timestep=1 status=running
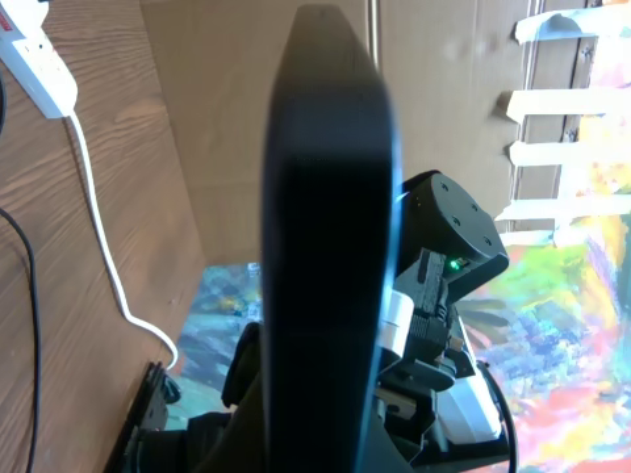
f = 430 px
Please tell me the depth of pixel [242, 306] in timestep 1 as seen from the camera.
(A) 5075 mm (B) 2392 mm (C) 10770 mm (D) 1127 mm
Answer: D
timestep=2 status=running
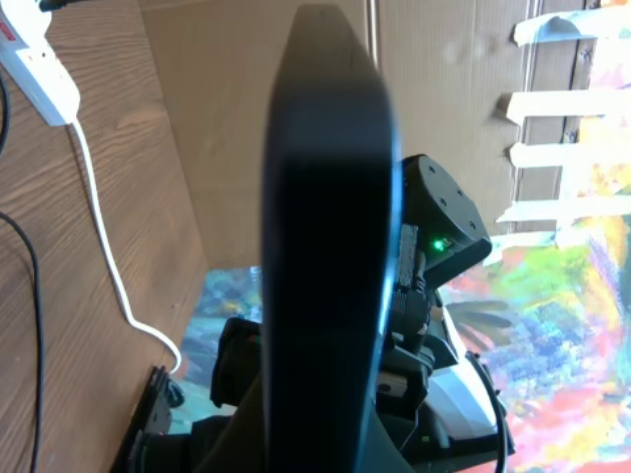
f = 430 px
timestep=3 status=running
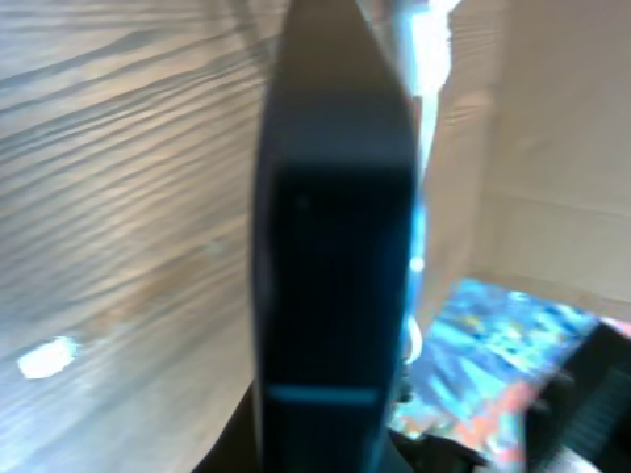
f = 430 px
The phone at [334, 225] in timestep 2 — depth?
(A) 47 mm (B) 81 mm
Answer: A
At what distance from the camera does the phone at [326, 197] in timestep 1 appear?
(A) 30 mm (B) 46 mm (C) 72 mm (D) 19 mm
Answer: B
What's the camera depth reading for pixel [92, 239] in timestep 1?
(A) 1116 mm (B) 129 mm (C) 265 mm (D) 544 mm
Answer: D
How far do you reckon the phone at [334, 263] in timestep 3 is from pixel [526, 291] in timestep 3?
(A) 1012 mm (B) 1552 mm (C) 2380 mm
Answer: A
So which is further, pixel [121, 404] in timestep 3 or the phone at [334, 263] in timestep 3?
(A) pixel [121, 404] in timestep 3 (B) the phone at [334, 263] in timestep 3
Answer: A
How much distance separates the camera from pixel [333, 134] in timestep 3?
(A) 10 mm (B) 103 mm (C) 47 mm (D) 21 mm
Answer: C
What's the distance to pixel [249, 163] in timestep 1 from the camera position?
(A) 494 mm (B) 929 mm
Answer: B
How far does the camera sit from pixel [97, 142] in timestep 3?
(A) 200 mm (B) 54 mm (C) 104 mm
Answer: A
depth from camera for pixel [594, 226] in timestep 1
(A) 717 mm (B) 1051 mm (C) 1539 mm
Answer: B
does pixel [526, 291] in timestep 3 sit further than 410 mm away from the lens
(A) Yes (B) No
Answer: A
